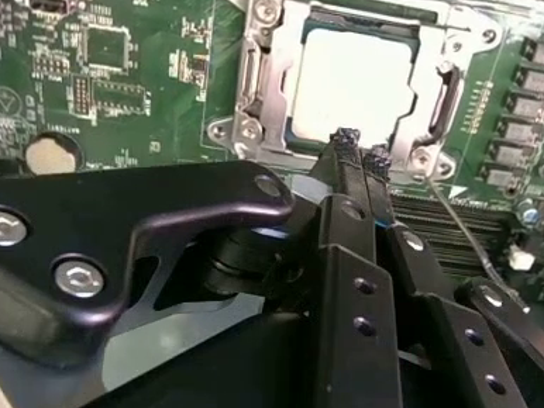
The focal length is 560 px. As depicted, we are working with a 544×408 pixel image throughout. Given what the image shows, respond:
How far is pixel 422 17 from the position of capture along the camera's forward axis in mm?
198

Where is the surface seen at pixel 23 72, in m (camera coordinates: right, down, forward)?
(-0.095, -0.051, 0.220)

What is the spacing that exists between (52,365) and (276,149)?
0.16m

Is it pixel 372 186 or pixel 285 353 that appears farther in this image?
pixel 372 186

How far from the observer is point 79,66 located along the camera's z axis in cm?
21.7

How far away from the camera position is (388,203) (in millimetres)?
136

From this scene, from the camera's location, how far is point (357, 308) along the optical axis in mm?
85

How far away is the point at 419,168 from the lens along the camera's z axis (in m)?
0.22

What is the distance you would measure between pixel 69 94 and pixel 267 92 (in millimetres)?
78

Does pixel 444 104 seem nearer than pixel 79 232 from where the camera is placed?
No

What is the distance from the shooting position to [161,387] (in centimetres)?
6.7

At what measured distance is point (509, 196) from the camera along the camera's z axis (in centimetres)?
23.5

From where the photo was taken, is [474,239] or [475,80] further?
[474,239]

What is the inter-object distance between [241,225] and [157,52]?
12.9 cm

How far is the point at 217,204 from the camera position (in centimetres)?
9.9

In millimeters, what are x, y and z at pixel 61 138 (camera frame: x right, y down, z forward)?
(-84, -26, 230)

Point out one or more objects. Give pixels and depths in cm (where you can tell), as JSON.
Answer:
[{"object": "cover", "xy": [268, 86], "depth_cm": 20.9}, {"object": "thin wire lever", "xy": [472, 238]}, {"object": "green board", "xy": [112, 59], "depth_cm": 21.5}, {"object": "socket", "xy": [289, 28], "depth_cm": 19.8}, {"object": "chip", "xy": [350, 79], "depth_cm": 20.4}]
